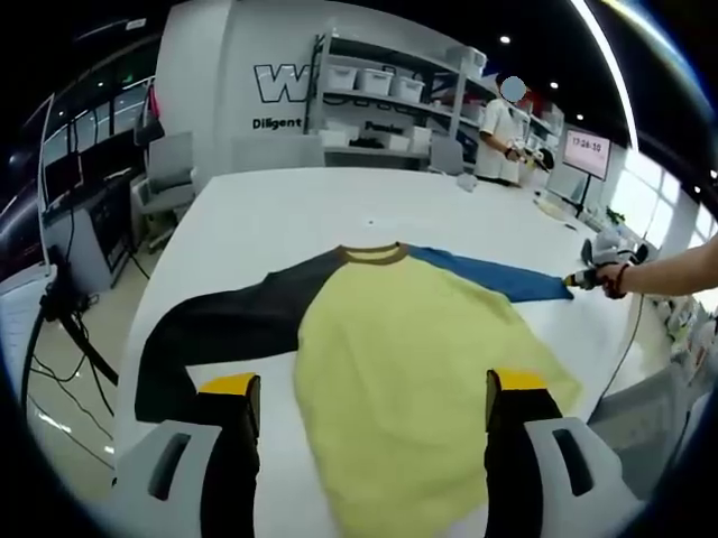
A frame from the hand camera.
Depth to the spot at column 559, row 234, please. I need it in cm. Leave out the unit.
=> 80.7
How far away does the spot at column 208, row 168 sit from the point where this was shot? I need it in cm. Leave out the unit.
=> 188.8
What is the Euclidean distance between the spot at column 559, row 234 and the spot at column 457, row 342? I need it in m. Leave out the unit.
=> 0.957
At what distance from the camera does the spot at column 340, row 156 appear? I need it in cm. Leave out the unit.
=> 236.4
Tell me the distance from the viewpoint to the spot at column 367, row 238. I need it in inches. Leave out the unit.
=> 19.6
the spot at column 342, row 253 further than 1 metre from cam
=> no
